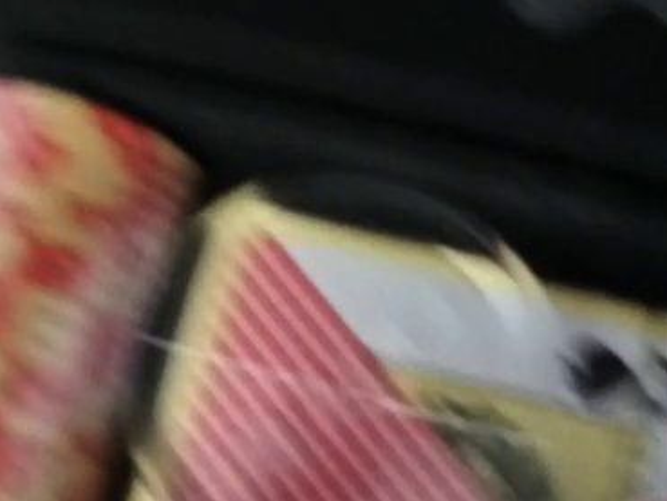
need distance the point at <239, 359> to the red card deck @ <297, 454>

~1.6 cm.

How far back from the lens is the red card deck @ <297, 454>?

~13.0 cm.

Based on this photo, what's the distance between the point at <73, 219> and the point at <138, 460>?

~3.5 cm.

Please tell me the depth of the point at <320, 445> as seen from the camera.

~13.0 cm.

